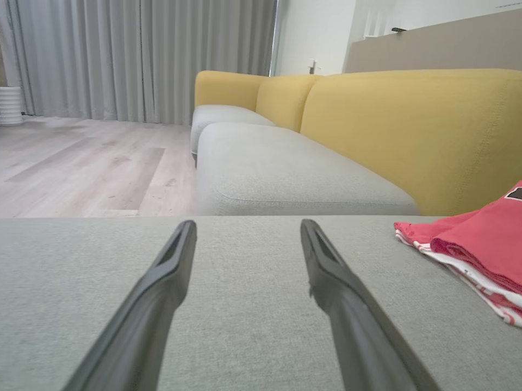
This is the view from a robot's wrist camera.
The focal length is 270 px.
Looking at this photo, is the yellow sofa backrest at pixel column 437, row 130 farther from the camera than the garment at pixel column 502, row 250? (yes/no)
Yes
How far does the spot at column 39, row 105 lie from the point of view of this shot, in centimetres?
290.0 cm
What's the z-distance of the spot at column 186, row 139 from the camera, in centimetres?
257.5 cm
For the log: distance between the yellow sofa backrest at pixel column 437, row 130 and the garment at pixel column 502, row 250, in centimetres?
51.8 cm
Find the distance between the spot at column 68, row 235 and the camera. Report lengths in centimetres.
30.0 cm
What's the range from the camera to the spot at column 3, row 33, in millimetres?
2461 mm
